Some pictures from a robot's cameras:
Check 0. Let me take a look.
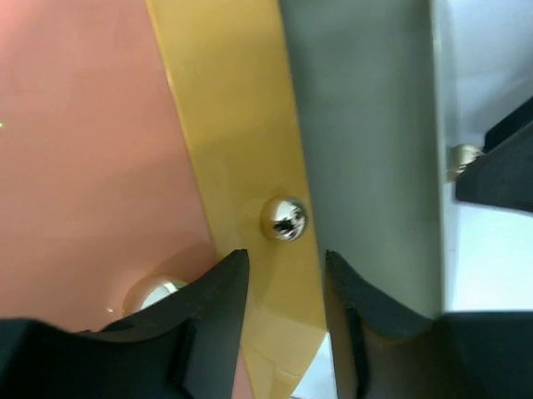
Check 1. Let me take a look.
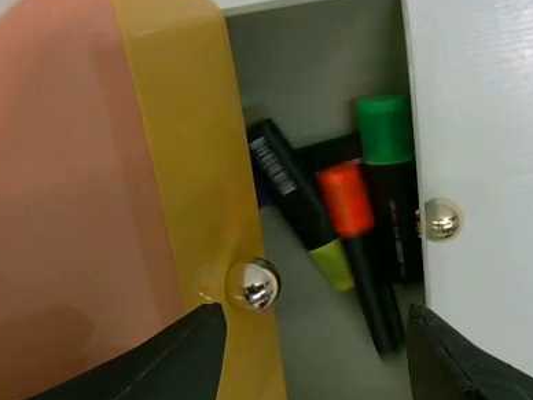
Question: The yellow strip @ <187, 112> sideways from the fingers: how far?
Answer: left by 0.043 m

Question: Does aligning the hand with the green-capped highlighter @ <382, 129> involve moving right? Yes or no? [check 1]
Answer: yes

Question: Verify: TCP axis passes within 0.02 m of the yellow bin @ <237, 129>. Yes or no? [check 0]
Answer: no

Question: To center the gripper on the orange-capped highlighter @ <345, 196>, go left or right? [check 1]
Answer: right

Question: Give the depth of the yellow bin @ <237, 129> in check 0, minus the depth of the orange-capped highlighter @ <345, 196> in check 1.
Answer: -0.123 m

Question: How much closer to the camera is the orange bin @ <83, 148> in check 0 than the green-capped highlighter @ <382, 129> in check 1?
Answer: 0.159 m

